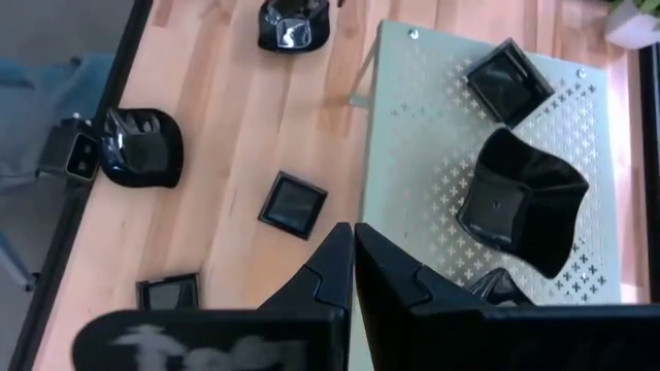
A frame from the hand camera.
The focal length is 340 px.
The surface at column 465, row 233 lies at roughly 26.5cm from the camera.
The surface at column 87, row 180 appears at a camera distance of 34.8cm.
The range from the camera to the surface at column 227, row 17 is 42.9cm.
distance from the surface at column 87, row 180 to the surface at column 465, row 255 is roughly 37.4cm
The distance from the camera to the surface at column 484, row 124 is 28.9cm.
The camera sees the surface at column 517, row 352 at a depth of 3.7cm.
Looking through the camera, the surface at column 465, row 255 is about 26.3cm away.
